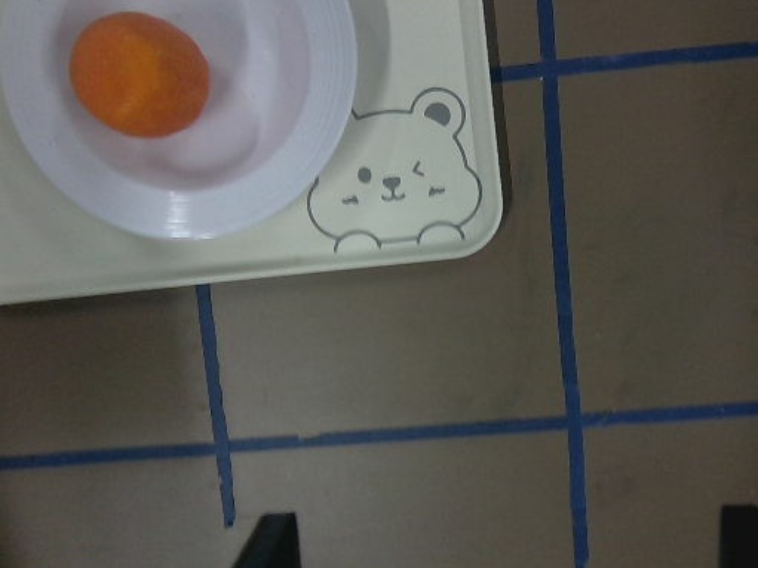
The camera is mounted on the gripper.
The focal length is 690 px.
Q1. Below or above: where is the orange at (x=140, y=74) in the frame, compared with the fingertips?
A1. above

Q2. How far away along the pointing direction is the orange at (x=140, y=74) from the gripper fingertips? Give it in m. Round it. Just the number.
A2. 0.25

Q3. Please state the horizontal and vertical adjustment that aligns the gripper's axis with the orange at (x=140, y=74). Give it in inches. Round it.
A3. left 8, up 6

